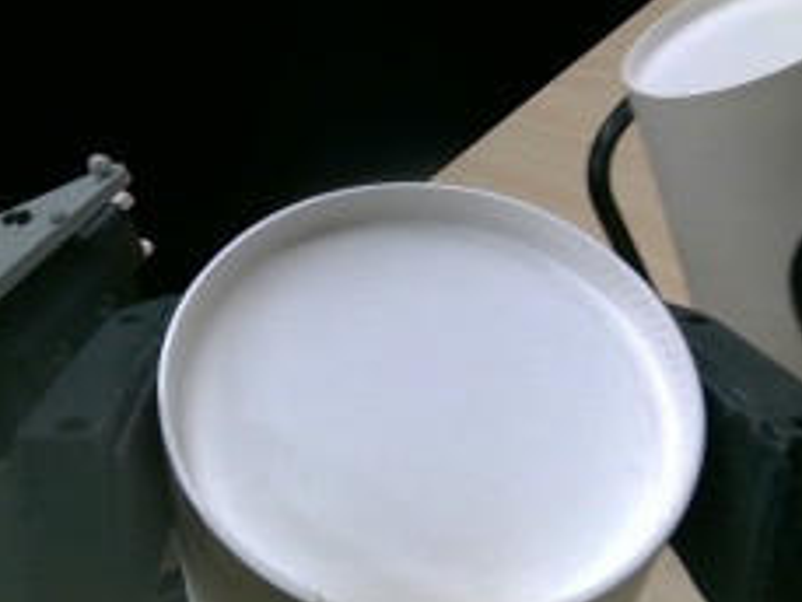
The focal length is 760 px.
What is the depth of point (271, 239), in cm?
9.3
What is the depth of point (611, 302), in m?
0.09
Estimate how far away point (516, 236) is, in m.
0.10
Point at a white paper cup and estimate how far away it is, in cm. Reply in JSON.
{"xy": [436, 418], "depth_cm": 8.0}
